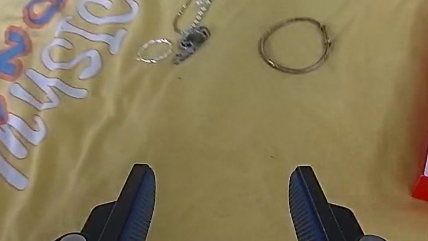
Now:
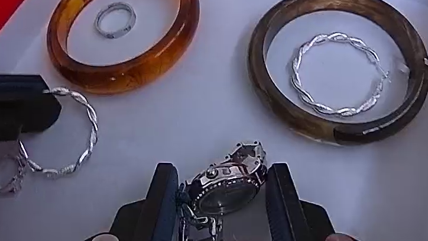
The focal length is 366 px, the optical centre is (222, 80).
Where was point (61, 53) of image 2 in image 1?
out of view
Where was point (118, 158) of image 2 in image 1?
out of view
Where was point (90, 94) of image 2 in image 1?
out of view
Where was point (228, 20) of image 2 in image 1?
out of view
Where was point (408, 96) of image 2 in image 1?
out of view
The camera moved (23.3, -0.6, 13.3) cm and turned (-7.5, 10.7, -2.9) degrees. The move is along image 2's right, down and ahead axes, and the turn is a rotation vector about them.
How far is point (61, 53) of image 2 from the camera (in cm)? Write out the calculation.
In image 1: out of view, so can't triangulate
Depth ≈ 15.3 cm
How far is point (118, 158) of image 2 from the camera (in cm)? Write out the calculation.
In image 1: out of view, so can't triangulate
Depth ≈ 13.5 cm
